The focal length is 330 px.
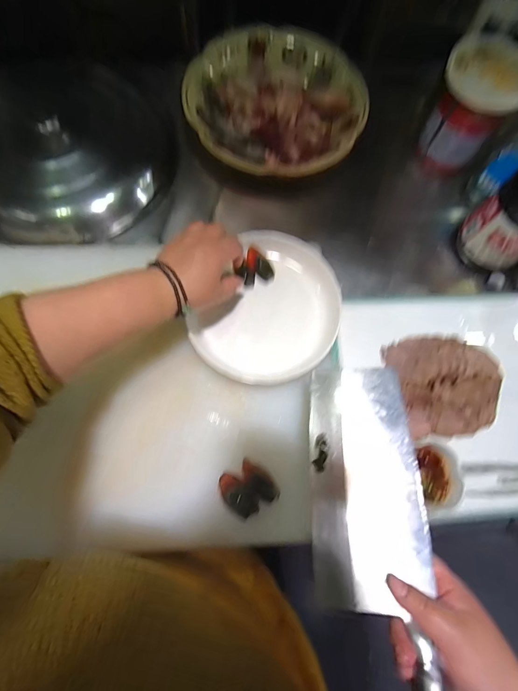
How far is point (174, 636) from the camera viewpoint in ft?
0.665

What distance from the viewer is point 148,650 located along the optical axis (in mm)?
189

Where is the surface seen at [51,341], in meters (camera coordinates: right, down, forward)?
(-0.162, -0.003, 0.257)

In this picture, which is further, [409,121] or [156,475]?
[409,121]

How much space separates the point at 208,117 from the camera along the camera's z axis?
0.485 m

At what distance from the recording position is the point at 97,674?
0.166 meters

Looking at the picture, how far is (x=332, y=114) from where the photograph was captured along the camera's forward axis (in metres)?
0.530

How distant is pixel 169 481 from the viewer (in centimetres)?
39.8

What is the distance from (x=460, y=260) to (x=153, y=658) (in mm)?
598

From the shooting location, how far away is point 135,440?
40.7 centimetres

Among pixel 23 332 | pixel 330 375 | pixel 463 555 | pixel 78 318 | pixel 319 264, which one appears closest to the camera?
pixel 23 332

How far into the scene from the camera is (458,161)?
562mm

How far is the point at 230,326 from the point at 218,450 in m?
0.159

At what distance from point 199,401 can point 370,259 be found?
0.336 m

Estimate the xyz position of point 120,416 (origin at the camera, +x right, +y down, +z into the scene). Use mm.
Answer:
(-174, 89, 413)

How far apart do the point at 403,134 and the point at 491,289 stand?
0.384 metres

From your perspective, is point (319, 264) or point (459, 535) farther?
point (459, 535)

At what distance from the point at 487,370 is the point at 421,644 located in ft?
1.045

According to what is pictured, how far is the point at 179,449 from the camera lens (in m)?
0.411

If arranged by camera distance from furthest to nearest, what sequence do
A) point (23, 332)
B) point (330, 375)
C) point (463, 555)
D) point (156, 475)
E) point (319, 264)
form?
point (463, 555)
point (319, 264)
point (156, 475)
point (330, 375)
point (23, 332)

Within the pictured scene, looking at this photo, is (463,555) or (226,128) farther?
(463,555)

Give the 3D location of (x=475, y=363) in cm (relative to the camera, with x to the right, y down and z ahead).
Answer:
(28.6, 2.4, 43.6)

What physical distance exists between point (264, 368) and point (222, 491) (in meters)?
0.154
